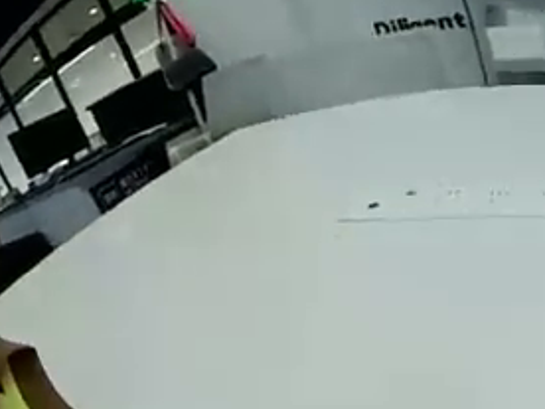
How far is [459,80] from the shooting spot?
2.197 meters

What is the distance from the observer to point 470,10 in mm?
1583

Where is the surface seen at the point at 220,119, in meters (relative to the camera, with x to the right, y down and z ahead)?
(-0.275, -0.482, 2.291)

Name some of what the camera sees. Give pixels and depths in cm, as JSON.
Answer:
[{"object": "white table", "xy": [512, 327], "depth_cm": 16.2}]

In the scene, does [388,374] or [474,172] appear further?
[474,172]

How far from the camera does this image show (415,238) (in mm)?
264

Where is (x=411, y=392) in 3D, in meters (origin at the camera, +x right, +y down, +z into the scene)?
(0.058, 0.071, 0.147)

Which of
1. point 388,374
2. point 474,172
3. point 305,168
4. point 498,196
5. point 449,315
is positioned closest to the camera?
point 388,374

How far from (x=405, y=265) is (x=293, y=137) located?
511mm

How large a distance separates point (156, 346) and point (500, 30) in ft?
6.191

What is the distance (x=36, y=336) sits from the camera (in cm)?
30.9

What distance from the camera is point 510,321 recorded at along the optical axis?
0.166 m

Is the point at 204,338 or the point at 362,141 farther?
the point at 362,141

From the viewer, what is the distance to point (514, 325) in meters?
0.163

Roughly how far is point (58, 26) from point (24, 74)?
802 mm

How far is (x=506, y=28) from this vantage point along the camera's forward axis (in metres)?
1.502

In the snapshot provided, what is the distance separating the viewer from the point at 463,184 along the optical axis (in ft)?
1.066

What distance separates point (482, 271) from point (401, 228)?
0.081m
